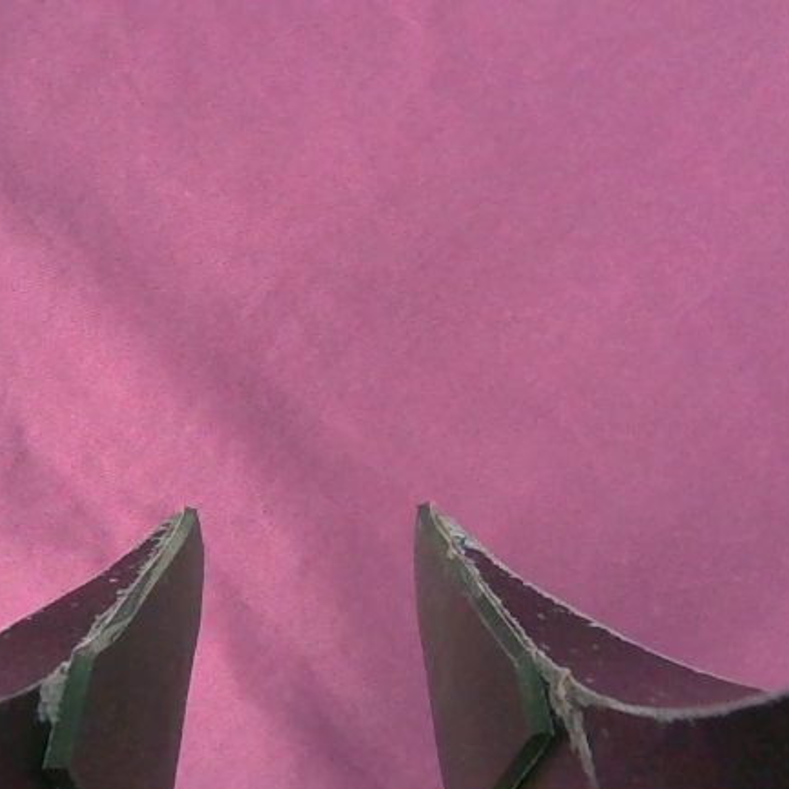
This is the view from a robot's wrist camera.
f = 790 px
(1) How close are the fingertips to the cloth at x=605, y=272, distance-wise?
Solution: 0.142 m
